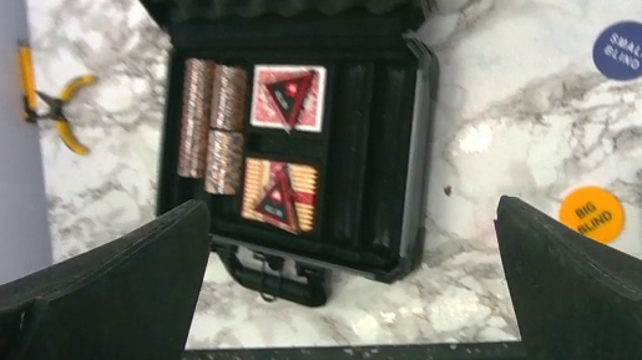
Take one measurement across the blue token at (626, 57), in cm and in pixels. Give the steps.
Physical span: about 4.7 cm
Endpoints: (626, 21), (626, 80)
Span in pixels = 80 - 21 = 59 px
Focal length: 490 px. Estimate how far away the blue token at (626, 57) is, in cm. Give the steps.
Distance = focal length * physical span / span in pixels = 490 * 4.7 / 59 = 39.0 cm
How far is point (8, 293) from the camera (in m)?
0.080
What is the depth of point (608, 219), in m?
0.392
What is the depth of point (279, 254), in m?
0.483
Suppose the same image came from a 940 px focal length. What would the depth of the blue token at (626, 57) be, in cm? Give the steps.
Distance = focal length * physical span / span in pixels = 940 * 4.7 / 59 = 74.9 cm
